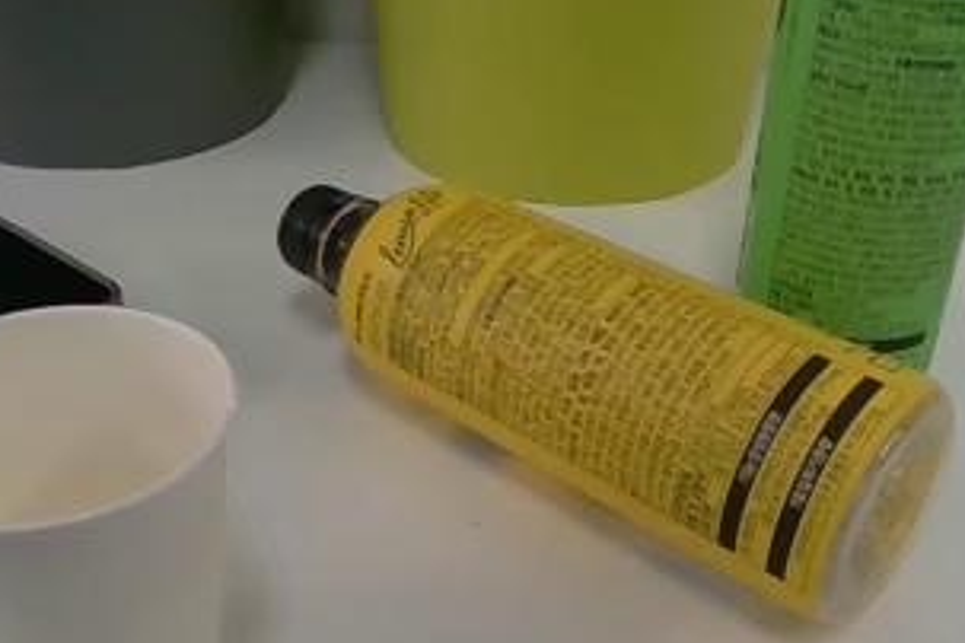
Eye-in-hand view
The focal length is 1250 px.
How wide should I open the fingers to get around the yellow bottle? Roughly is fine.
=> Approximately 6 cm.
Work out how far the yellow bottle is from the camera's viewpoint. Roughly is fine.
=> Approximately 27 cm.
